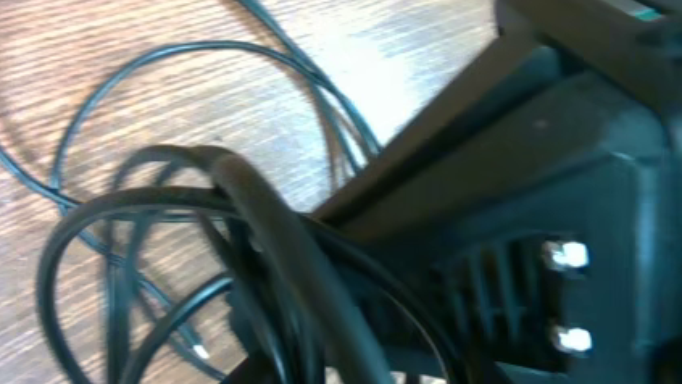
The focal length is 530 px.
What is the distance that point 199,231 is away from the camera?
0.23m

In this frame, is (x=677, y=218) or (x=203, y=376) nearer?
(x=677, y=218)

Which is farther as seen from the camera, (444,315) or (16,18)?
(16,18)

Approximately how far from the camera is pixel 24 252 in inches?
7.85

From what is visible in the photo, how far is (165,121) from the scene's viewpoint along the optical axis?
0.753 ft

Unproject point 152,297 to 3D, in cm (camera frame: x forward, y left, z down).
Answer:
(21.8, 7.6, 4.3)

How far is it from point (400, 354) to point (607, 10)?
77 mm

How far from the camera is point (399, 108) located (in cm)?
29.6

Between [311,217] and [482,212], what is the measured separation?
37mm

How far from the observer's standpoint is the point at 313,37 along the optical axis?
27.2 cm

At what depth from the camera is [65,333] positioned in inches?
8.01

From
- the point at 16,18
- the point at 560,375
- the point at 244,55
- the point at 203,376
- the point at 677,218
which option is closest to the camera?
the point at 677,218

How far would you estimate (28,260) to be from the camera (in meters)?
0.20

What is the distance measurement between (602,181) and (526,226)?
0.043 feet

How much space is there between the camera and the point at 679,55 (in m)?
0.08

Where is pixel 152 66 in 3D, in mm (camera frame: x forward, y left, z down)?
(229, 80, -54)

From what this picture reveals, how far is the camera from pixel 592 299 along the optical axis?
84mm

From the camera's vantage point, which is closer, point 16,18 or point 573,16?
point 573,16

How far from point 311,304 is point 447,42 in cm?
27.8

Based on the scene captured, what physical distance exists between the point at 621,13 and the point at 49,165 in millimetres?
200

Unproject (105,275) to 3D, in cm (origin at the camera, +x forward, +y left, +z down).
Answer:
(20.7, 9.0, 3.2)

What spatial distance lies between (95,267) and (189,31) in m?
0.11

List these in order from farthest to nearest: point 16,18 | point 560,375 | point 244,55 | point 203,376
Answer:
1. point 244,55
2. point 203,376
3. point 16,18
4. point 560,375
